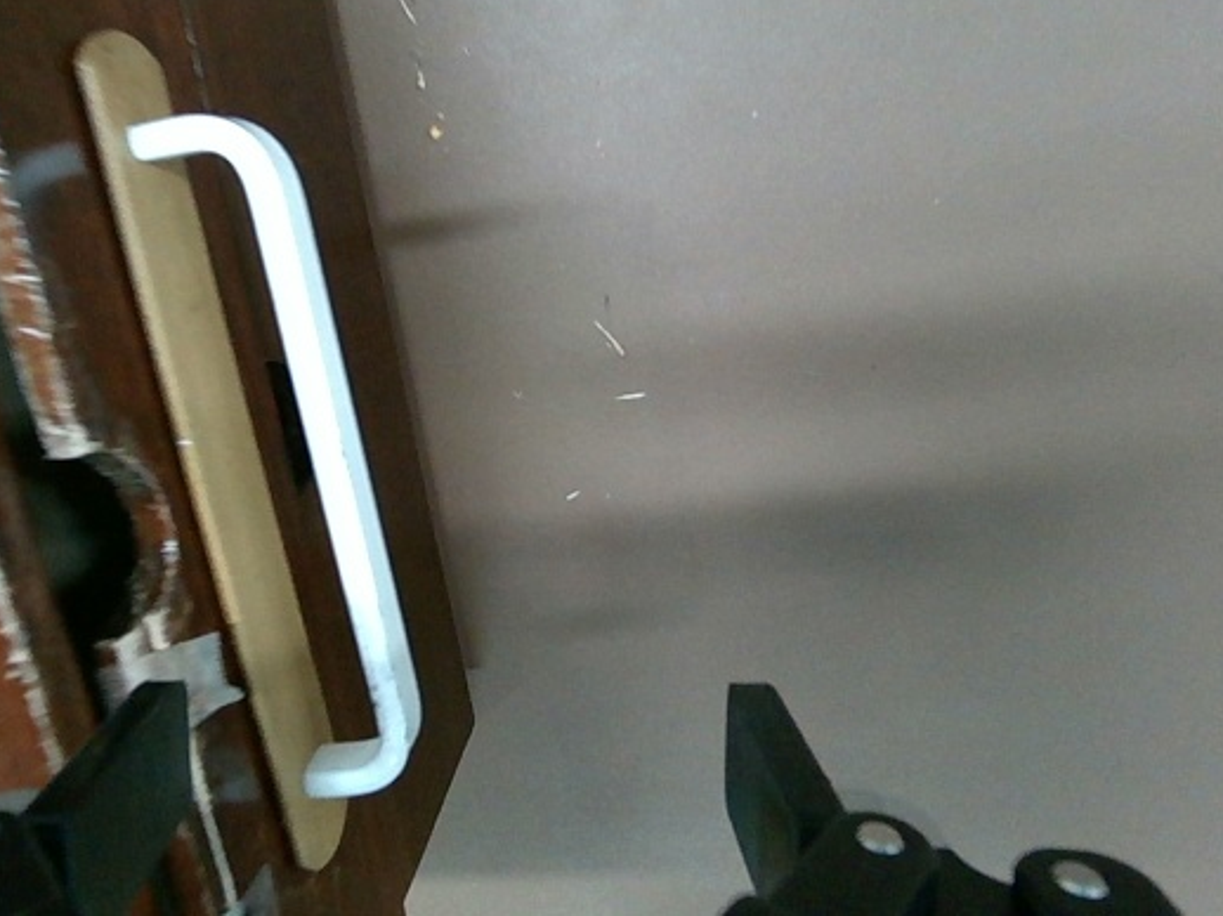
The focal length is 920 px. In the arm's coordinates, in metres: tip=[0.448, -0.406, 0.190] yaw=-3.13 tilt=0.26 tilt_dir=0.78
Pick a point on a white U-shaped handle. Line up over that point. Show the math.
White U-shaped handle: at (319, 442)
Where the gripper would land: (589, 383)
Gap right in the image ≈ -0.044 m
Gap up in the image ≈ 0.032 m (measured parallel to the ground, though from here the point appears below the landing spot)
Image right, in the arm's axes = (cos(yaw), sin(yaw)) = (cos(-3.13), sin(-3.13)) = (-1.000, -0.012)
Image up, in the arm's axes = (-sin(yaw), cos(yaw)) = (0.012, -1.000)
Move = gap right × image right + gap up × image up = -0.044 × (-1.000, -0.012) + 0.032 × (0.012, -1.000) = (0.044, -0.031) m
Goal = tip + move = (0.448, -0.406) + (0.044, -0.031) = (0.492, -0.437) m
Length of the move = √(0.044² + (-0.031)²) = 0.054 m
Lined up to begin with (within 0.02 m)? 0.054 ≥ 0.02, so no
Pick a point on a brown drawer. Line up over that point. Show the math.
Brown drawer: at (239, 494)
Where the gripper would land: (589, 383)
Gap right in the image ≈ -0.060 m
Gap up in the image ≈ 0.021 m (measured parallel to the ground, though from here the point appears below the landing spot)
Image right, in the arm's axes = (cos(yaw), sin(yaw)) = (cos(-3.13), sin(-3.13)) = (-1.000, -0.012)
Image up, in the arm's axes = (-sin(yaw), cos(yaw)) = (0.012, -1.000)
Move = gap right × image right + gap up × image up = -0.060 × (-1.000, -0.012) + 0.021 × (0.012, -1.000) = (0.060, -0.020) m
Goal = tip + move = (0.448, -0.406) + (0.060, -0.020) = (0.508, -0.426) m
Length of the move = √(0.060² + (-0.020)²) = 0.063 m
Lined up to begin with (within 0.02 m)? 0.063 ≥ 0.02, so no
